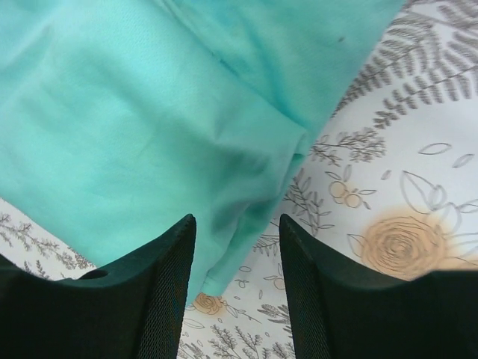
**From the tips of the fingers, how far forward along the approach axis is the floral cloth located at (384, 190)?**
0.015 m

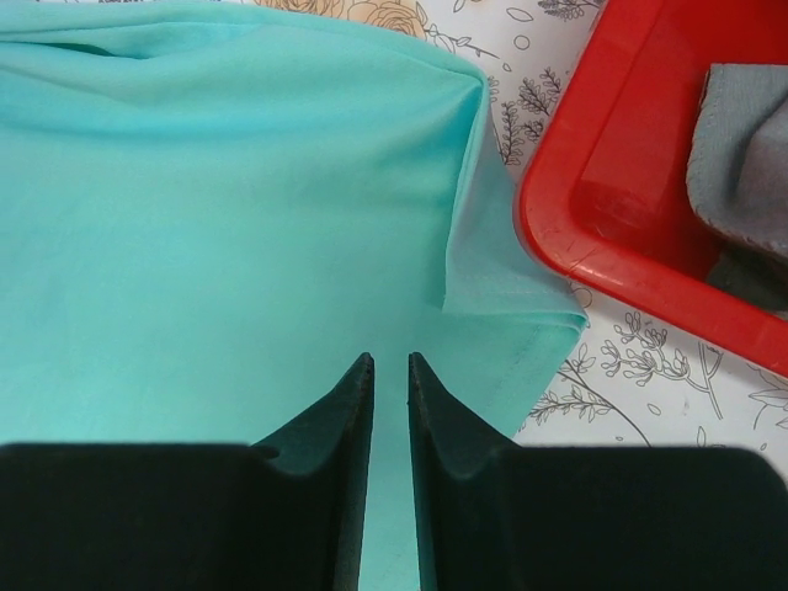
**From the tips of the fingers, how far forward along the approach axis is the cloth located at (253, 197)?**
0.090 m

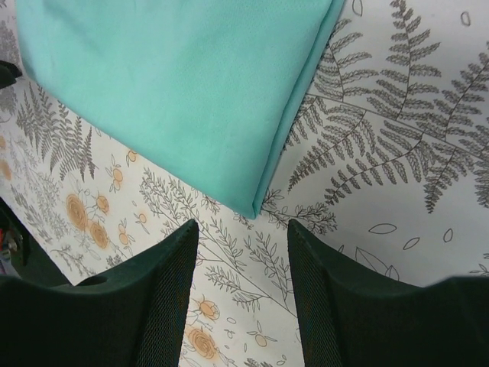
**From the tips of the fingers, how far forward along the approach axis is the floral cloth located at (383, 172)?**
0.011 m

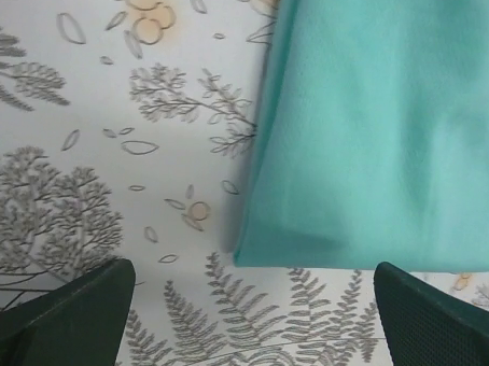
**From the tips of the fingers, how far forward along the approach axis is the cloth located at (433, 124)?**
0.053 m

